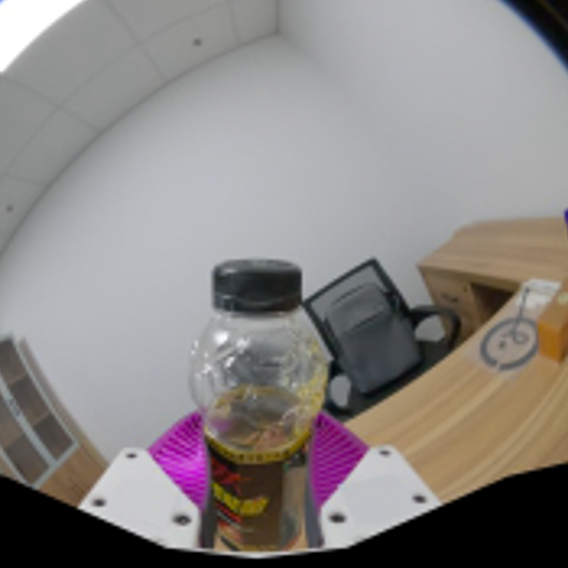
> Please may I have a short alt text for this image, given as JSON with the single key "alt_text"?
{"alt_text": "Wide-angle view of a gripper in an office, with a desk on the right and a cabinet on the left"}
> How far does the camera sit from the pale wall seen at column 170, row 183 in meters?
1.59 m
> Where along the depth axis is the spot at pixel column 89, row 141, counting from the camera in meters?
1.52 m
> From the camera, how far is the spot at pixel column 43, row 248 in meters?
1.59 m
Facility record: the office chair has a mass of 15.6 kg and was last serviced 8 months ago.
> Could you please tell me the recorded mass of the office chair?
It is 15.6 kg.
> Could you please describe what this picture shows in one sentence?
A gripper with magenta ribbed fingers holds a clear, partly filled bottle in a white-walled office furnished with wooden furniture and an office chair.
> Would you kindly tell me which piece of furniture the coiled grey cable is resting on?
The coiled grey cable is on the wooden desk.
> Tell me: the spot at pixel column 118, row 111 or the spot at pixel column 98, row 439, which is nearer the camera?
the spot at pixel column 118, row 111
